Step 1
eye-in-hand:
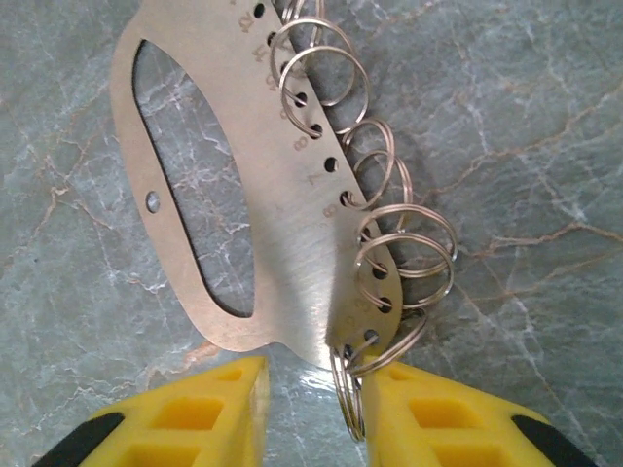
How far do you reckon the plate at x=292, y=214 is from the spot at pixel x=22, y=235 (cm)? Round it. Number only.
16
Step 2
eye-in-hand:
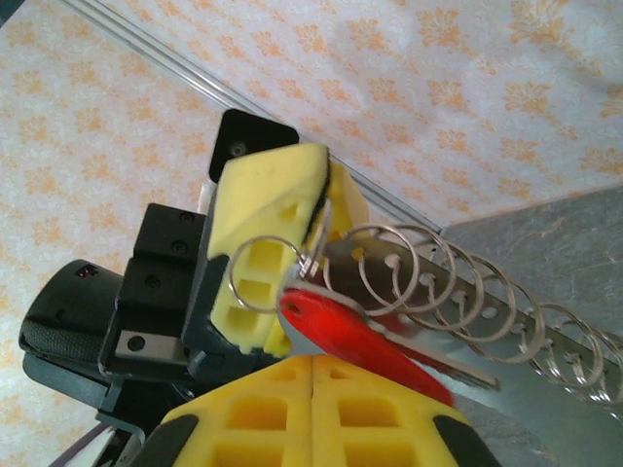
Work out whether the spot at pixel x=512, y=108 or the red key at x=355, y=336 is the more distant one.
spot at pixel x=512, y=108
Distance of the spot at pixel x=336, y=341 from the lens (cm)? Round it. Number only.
9
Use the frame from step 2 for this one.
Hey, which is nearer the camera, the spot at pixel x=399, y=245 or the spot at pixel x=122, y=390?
spot at pixel x=399, y=245
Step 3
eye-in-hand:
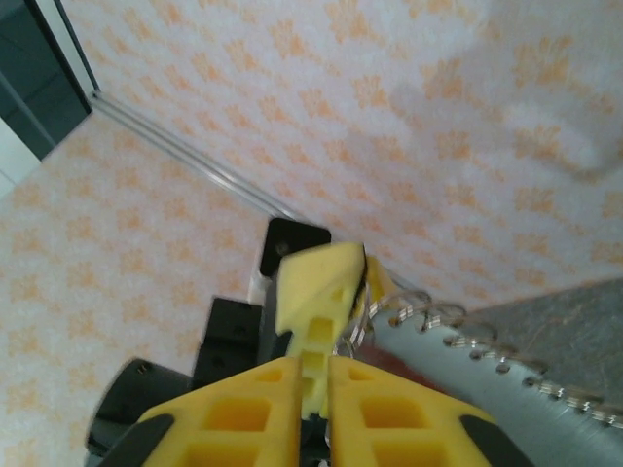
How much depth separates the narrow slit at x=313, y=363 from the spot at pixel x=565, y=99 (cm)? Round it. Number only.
22
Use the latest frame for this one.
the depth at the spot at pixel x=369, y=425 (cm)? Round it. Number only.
7
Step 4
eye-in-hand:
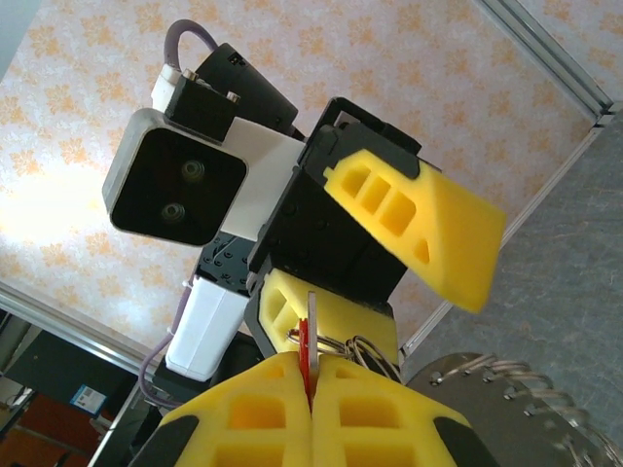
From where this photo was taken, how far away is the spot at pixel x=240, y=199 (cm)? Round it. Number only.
17
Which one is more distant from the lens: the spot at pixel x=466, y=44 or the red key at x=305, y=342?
spot at pixel x=466, y=44
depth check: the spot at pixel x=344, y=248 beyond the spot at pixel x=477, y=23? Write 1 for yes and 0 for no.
0
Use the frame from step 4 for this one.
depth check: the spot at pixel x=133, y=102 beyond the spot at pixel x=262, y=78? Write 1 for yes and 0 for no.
1
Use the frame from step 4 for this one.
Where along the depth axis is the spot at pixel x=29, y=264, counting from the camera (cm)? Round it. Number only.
78
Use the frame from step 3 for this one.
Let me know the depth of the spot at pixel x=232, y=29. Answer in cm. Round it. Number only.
50
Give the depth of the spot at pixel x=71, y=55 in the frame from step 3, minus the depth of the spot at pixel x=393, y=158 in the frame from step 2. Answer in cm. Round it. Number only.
139
